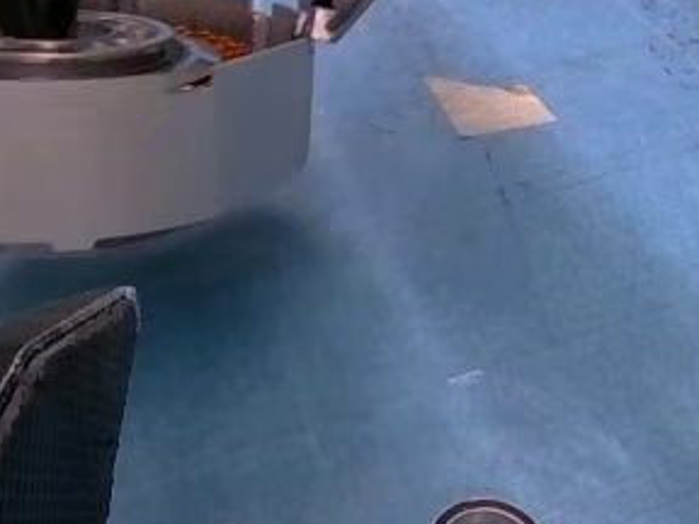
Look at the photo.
Input: From the camera's point of view, is the spot at pixel x=622, y=137 or the spot at pixel x=374, y=450 farther away?
[a] the spot at pixel x=622, y=137
[b] the spot at pixel x=374, y=450
Output: [a]
Input: From the camera's point of view, is the spot at pixel x=622, y=221 or the spot at pixel x=42, y=513 farther away?
[a] the spot at pixel x=42, y=513
[b] the spot at pixel x=622, y=221
Output: [b]
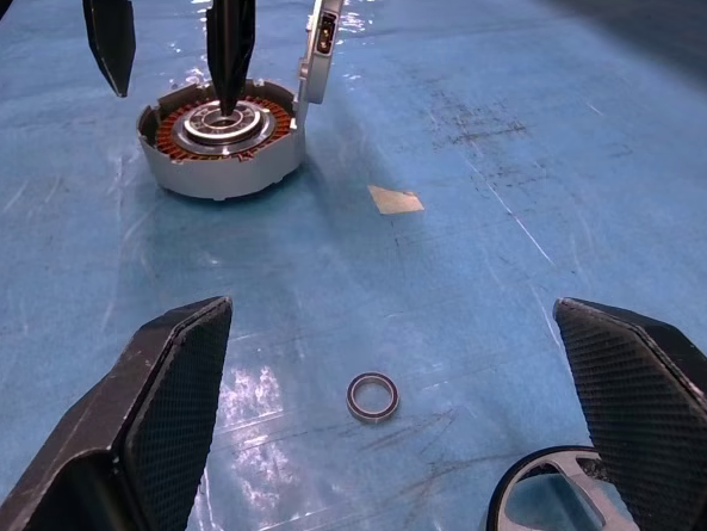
Input: From the camera's point of view, is the spot at pixel x=295, y=216 or the spot at pixel x=649, y=409 farther away?
[a] the spot at pixel x=295, y=216
[b] the spot at pixel x=649, y=409
Output: [a]
Input: From the camera's point of view, is the spot at pixel x=141, y=458 or the spot at pixel x=223, y=216 farther away?
[a] the spot at pixel x=141, y=458
[b] the spot at pixel x=223, y=216
Output: [b]
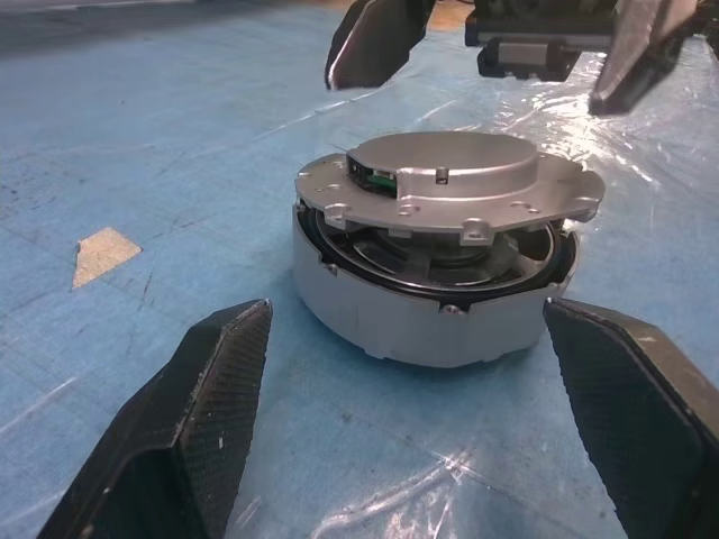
Input: From the camera's point of view, is the spot at pixel x=309, y=370 or the spot at pixel x=152, y=295 farther away?
[a] the spot at pixel x=152, y=295
[b] the spot at pixel x=309, y=370
Output: [a]
Input: From the camera's point of view, is the spot at pixel x=284, y=175 or the spot at pixel x=230, y=421 farther away?
[a] the spot at pixel x=230, y=421
[b] the spot at pixel x=284, y=175
Output: [b]
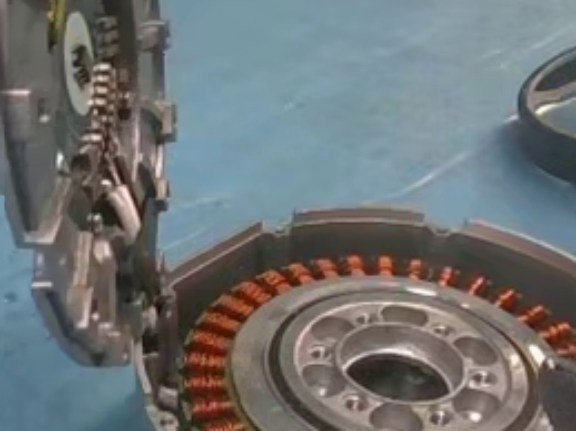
Input: From the camera's point of view, is the spot at pixel x=330, y=238 or the spot at pixel x=465, y=403 farther away?
[a] the spot at pixel x=465, y=403
[b] the spot at pixel x=330, y=238
Output: [b]
Input: From the camera's point of view, is the spot at pixel x=379, y=329 or the spot at pixel x=381, y=141 farther away?
[a] the spot at pixel x=381, y=141
[b] the spot at pixel x=379, y=329
Output: [a]
